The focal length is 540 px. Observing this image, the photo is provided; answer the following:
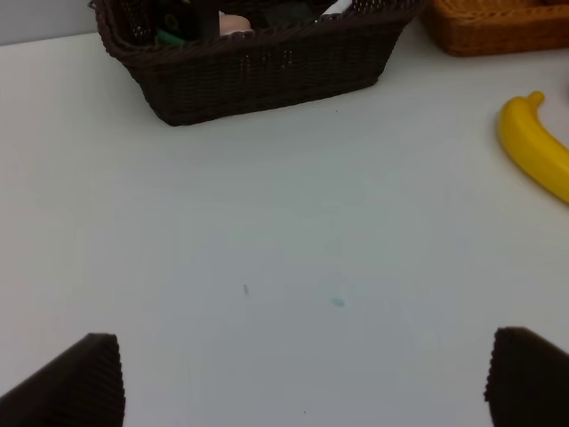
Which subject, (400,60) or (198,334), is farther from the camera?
(400,60)

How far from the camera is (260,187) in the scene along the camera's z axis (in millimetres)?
452

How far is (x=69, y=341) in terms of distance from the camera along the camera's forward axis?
35.8 centimetres

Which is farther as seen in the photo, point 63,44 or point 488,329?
point 63,44

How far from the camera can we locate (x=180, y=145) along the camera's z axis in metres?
0.482

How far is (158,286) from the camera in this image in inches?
15.23

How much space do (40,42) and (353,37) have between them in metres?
0.338

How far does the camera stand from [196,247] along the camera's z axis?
41.0 cm

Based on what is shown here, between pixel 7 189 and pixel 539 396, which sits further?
pixel 7 189

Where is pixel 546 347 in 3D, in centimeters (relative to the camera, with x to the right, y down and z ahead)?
(4.9, 2.5, 10.5)

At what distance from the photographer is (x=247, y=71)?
458mm

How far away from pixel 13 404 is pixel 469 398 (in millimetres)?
307

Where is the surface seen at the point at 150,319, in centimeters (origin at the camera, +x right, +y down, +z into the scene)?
(-9.5, 7.0, 37.0)

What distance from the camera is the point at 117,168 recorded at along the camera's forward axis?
0.461 metres

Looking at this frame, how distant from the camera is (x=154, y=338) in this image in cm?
36.1

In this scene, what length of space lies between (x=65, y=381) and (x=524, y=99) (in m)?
0.477

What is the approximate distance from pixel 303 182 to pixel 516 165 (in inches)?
7.39

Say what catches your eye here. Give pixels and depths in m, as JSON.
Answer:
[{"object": "light basket", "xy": [498, 28], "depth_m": 0.528}, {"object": "dark basket", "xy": [258, 76], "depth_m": 0.468}, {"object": "banana", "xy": [537, 147], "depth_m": 0.432}]
